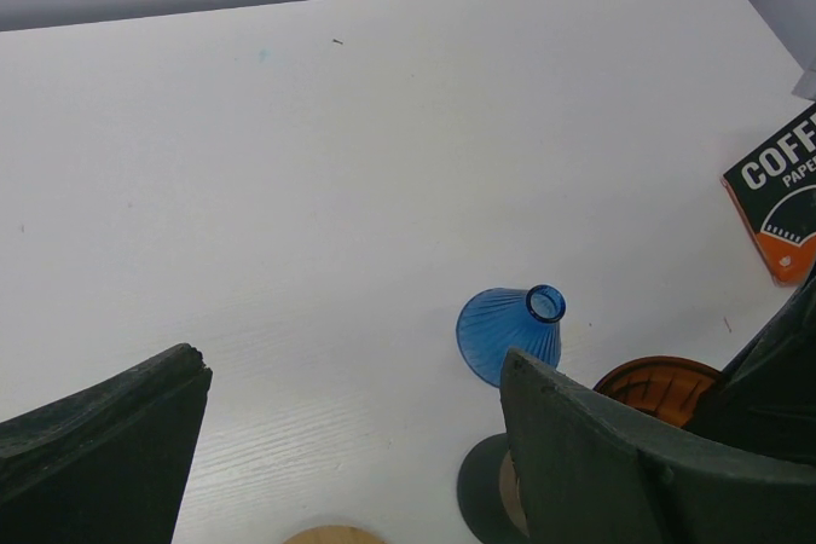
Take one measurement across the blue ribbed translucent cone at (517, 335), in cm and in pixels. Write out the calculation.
True size ≈ 8.4 cm
Edges: (458, 340), (559, 332)
Apparent size = √((559 - 458)² + (340 - 332)²) = 101 px
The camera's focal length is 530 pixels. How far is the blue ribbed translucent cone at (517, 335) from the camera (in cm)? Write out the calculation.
Distance from the camera = focal length · true size / apparent size = 530 · 8.4 / 101 = 44.1 cm
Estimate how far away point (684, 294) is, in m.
0.503
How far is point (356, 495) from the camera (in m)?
0.397
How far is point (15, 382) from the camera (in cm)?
40.1
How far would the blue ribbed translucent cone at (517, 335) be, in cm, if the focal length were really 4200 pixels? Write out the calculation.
Distance from the camera = focal length · true size / apparent size = 4200 · 8.4 / 101 = 349.3 cm
